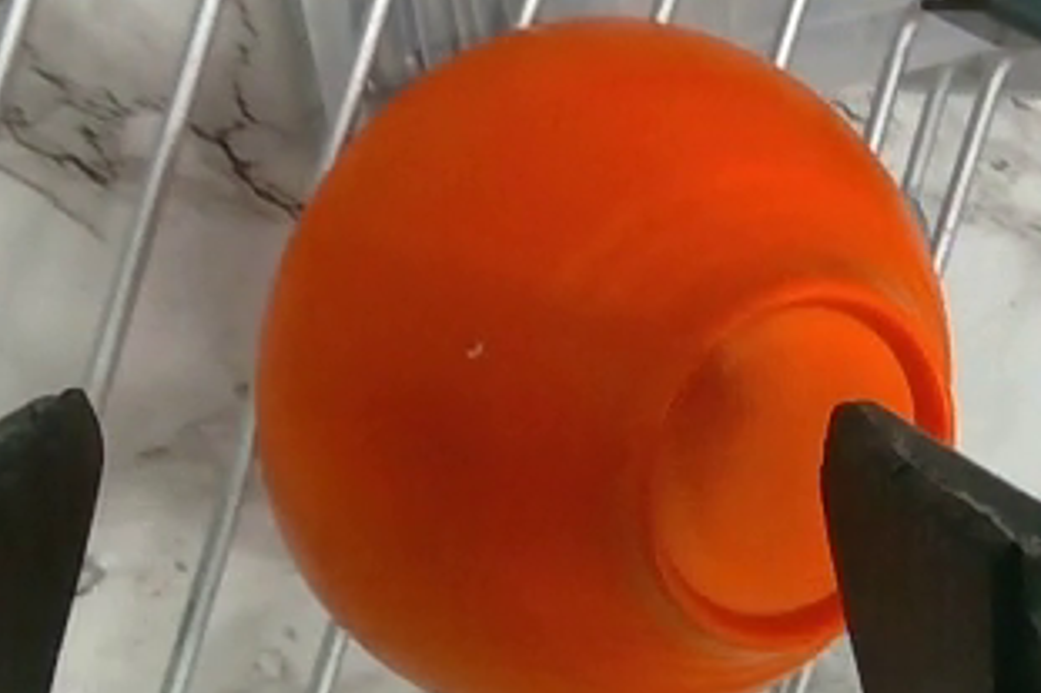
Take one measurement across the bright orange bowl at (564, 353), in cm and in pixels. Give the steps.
Real size ≈ 10.0 cm
Edges: (421, 684), (776, 69)
Size in the image = √((776 − 421)² + (684 − 69)²) = 710 px
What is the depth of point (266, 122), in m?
0.237
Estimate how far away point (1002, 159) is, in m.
0.319
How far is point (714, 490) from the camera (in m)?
0.160
